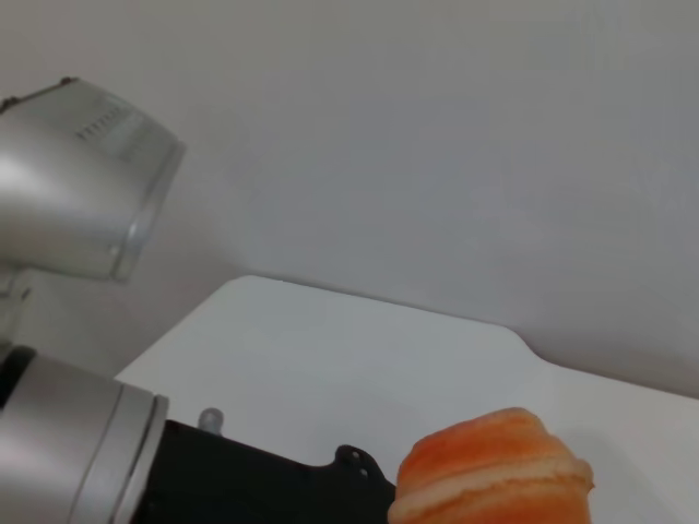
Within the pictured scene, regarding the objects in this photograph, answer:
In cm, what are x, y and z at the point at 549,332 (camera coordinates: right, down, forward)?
(14.6, 5.2, 50.4)

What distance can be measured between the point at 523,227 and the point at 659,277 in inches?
3.49

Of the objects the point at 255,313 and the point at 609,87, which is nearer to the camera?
the point at 609,87

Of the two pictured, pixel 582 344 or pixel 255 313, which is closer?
pixel 582 344

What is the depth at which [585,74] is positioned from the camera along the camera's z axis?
1.144ft

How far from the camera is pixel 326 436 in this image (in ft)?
1.577

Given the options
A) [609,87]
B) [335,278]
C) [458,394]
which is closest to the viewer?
[609,87]

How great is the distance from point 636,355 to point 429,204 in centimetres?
17.8

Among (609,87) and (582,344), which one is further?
(582,344)

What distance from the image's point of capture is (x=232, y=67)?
0.512 m

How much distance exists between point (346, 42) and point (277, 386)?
0.919ft

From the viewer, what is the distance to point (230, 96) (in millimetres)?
538

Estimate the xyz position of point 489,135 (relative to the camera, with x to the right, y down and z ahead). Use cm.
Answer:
(8.3, -7.9, 41.2)

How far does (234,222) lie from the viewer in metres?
0.672

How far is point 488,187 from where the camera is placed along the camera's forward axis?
44.3cm

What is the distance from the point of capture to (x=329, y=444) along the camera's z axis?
18.52 inches

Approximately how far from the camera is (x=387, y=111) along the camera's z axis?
0.450 m

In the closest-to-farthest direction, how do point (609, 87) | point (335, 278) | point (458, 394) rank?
point (609, 87) → point (458, 394) → point (335, 278)

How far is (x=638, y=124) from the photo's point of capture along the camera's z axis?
0.350 meters

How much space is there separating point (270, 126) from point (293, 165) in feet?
0.124

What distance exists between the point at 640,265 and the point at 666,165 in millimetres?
76

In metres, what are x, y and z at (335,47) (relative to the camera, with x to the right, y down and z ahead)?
(-0.014, -0.142, 0.437)

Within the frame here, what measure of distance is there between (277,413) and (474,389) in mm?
158
